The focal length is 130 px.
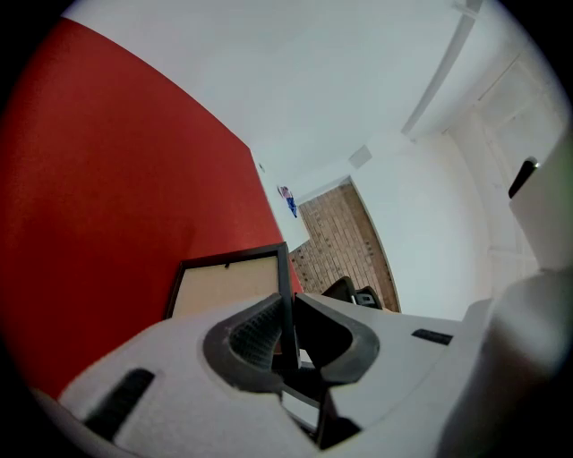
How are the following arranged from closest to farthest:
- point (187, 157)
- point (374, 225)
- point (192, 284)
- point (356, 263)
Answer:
1. point (192, 284)
2. point (187, 157)
3. point (374, 225)
4. point (356, 263)

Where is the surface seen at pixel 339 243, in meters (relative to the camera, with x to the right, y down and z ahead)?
(0.620, 0.183, 1.513)

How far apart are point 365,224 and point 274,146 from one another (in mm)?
1295

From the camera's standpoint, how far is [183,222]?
0.633ft

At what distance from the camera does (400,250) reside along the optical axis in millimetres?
1196

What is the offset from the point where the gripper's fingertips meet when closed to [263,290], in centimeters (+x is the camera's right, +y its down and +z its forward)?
(-2.9, 0.4, 0.8)

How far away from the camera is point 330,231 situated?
1.542 metres

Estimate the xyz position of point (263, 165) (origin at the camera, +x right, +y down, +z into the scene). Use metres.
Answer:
(-0.145, -0.394, 0.803)

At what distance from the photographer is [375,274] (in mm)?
1394

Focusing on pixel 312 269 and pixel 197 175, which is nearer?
pixel 197 175

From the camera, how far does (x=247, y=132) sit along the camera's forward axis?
0.574 m

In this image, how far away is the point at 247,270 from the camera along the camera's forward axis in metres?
0.131

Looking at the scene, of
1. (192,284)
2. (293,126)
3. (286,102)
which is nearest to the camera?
(192,284)

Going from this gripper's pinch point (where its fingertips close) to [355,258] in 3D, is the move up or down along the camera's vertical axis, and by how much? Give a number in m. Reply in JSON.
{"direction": "down", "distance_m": 0.298}

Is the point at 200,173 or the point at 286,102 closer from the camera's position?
the point at 200,173

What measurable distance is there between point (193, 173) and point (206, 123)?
265 mm

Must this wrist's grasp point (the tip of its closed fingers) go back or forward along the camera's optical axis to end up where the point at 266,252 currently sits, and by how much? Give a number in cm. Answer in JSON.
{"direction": "forward", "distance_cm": 2.4}

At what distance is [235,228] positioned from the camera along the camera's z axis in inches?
12.65

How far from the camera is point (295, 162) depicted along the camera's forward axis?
0.993 m

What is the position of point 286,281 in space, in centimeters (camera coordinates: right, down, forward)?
(0.0, 4.8, 11.6)

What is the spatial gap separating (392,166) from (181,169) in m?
1.780

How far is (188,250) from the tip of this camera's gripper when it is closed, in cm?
17.8

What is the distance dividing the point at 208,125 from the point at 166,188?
0.341 meters

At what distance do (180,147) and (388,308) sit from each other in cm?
221.3

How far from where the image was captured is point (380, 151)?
3.725ft

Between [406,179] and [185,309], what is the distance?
1880 mm

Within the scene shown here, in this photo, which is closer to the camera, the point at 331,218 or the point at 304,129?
the point at 304,129
